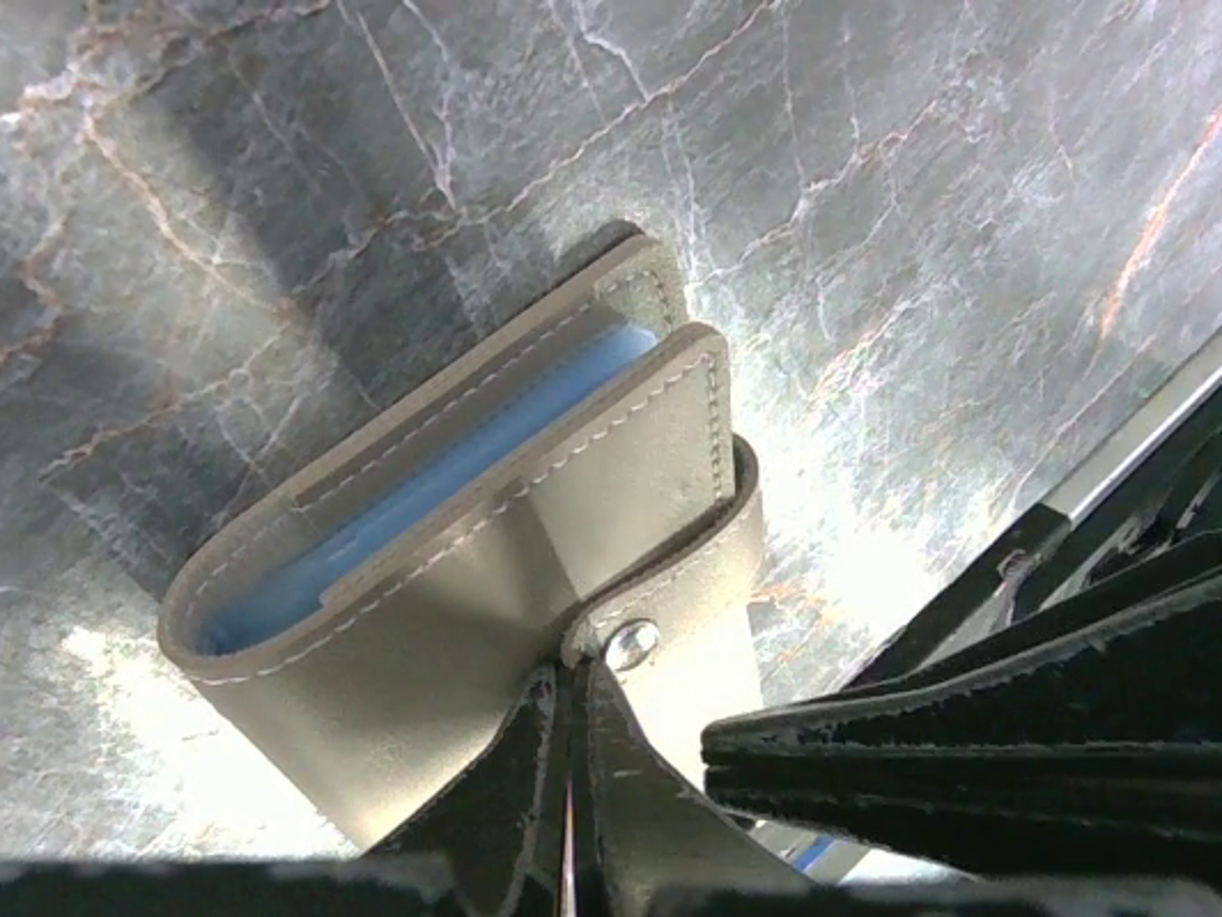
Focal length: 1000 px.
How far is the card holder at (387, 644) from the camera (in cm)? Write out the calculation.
Actual span ≈ 7.3 cm
Edges: (249, 736), (729, 396)
Span in the image = sqrt((729 - 249)^2 + (736 - 396)^2) = 588 px
Depth = focal length * actual span / span in the image = 1000 * 7.3 / 588 = 12.4 cm
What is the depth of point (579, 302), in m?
0.12
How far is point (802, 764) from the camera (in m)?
0.12
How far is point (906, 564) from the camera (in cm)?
25.7
